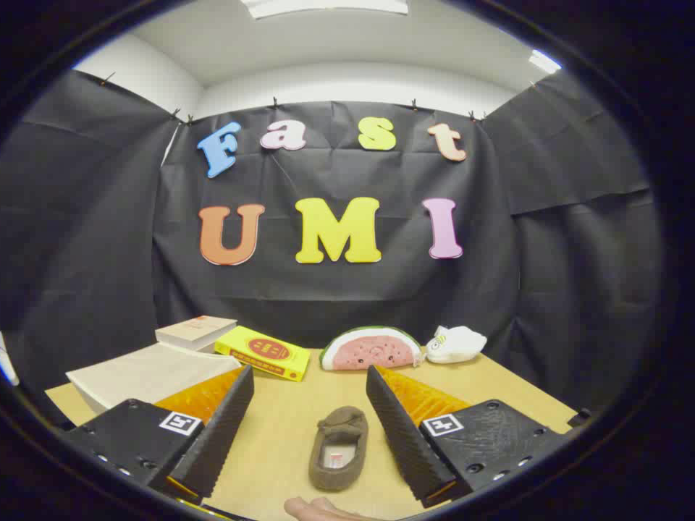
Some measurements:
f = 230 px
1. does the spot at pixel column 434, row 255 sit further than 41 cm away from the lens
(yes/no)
Yes
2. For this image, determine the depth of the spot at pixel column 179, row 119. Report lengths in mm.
Somewhere near 1043 mm.
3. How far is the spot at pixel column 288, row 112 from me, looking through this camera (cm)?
Estimated at 107 cm.
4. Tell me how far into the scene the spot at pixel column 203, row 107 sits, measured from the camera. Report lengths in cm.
It's about 113 cm away.
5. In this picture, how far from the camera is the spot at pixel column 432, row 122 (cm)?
Roughly 108 cm from the viewpoint.
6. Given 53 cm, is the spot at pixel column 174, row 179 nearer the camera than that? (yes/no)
No
